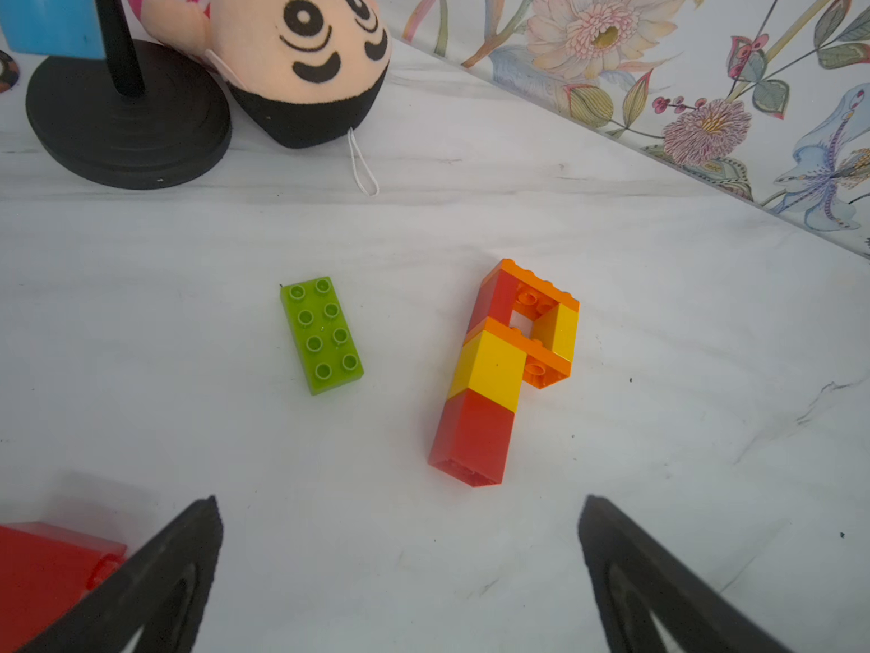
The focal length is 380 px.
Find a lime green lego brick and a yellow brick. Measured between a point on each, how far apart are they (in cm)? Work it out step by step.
Lime green lego brick: pixel (330, 359), depth ≈ 21.8 cm
Yellow brick: pixel (491, 362), depth ≈ 22.6 cm
Offset across the image ≈ 9.5 cm
Depth offset = 22.6 - 21.8 = 0.8 cm
Straight-line distance = √(offset across the image² + depth offset²) = √(9.5² + 0.8²) = 9.5 cm
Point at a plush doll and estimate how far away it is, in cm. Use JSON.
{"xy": [292, 39], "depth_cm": 21.3}
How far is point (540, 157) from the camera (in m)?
0.377
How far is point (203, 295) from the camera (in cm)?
22.1
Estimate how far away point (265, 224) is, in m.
0.253
